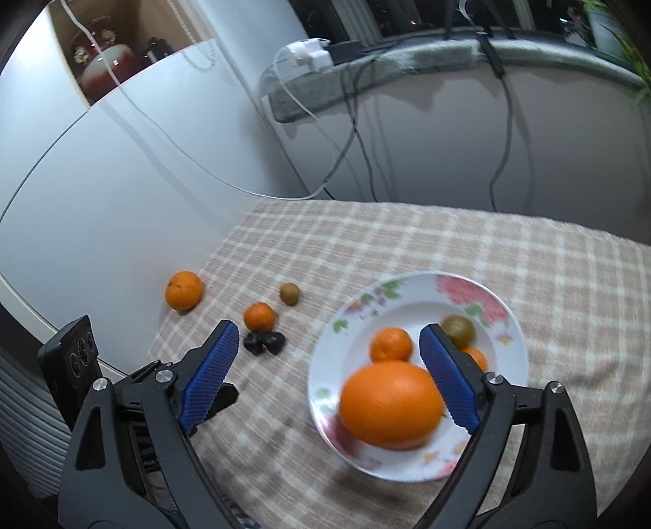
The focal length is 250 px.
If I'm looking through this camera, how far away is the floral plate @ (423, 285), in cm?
The depth is 21.9cm.
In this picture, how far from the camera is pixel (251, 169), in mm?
Roughly 525mm.
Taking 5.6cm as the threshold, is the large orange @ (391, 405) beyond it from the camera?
Yes.
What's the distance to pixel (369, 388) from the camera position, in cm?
Its depth is about 14.3cm.
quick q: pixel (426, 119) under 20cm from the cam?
No.
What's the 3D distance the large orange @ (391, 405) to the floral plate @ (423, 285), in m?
About 0.121m, straight-line.
